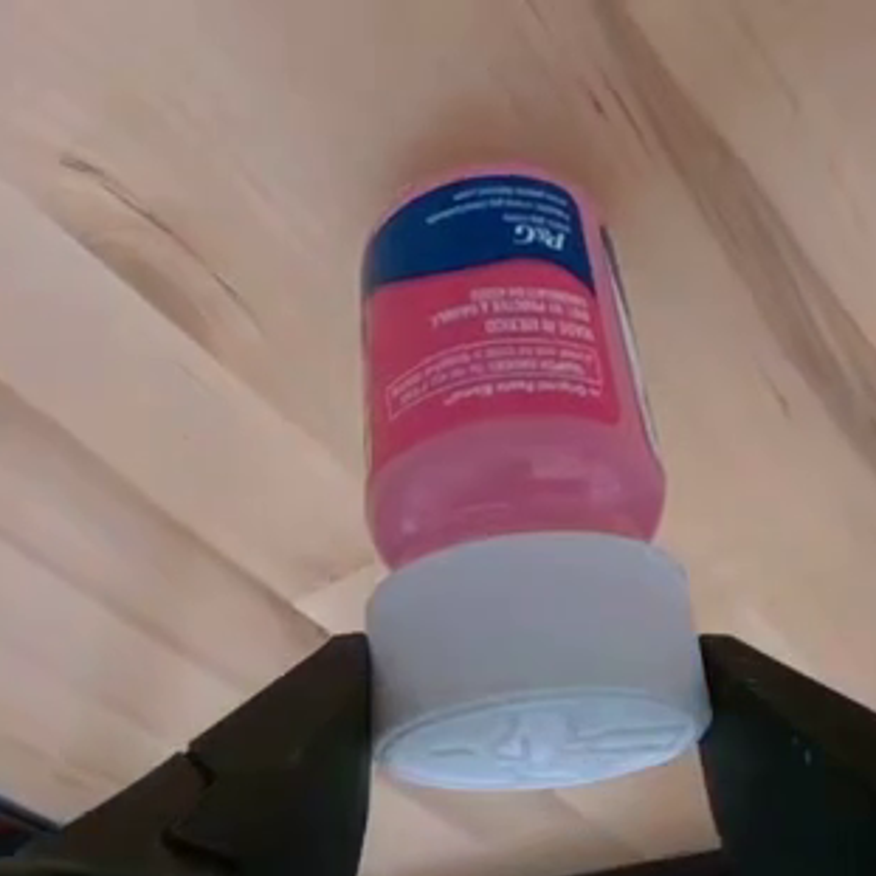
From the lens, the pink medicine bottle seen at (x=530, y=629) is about 4 in away.
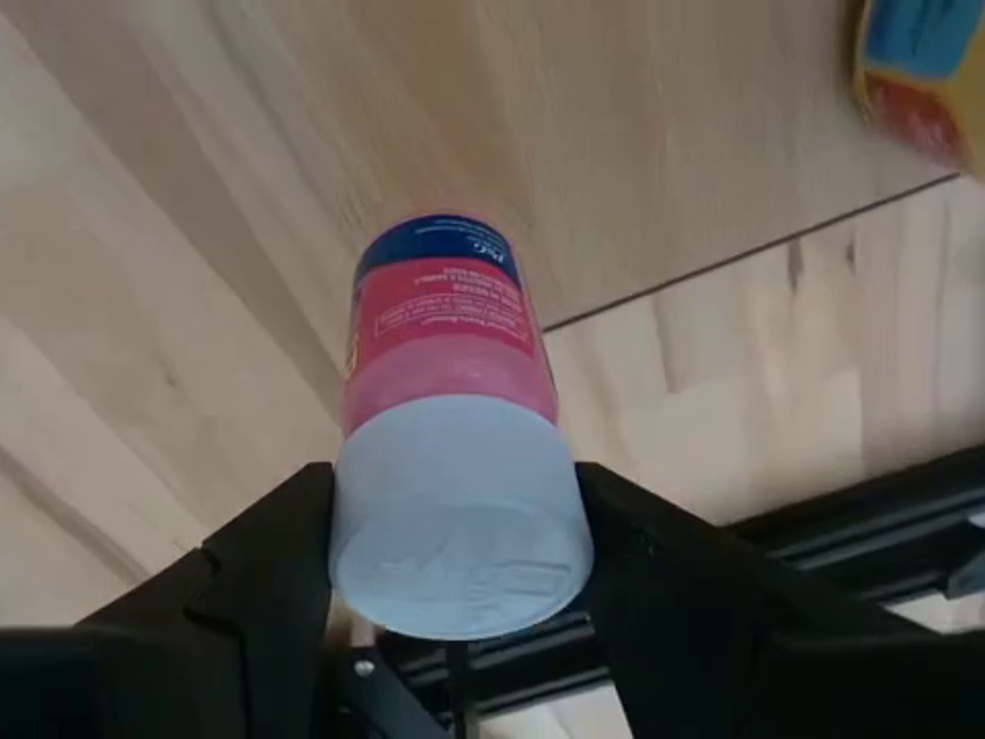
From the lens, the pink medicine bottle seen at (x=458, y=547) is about 4 in away.
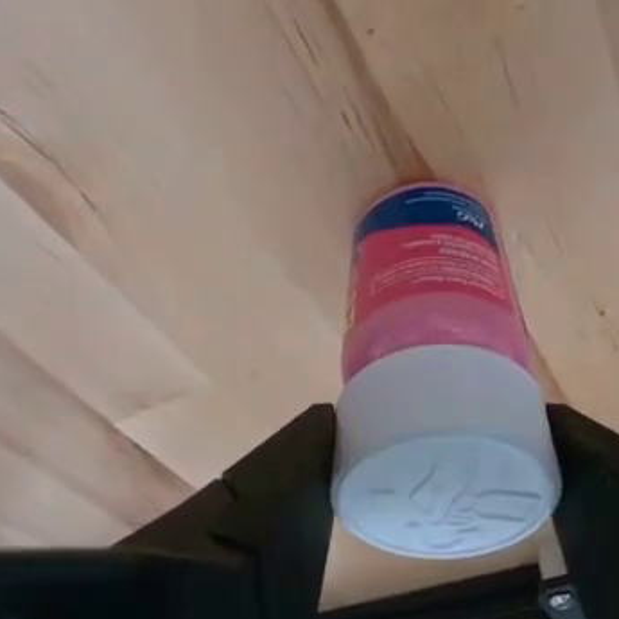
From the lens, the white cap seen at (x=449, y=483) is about 3 in away.
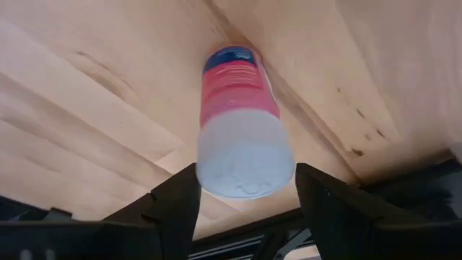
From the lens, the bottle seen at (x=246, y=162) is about 3 in away.
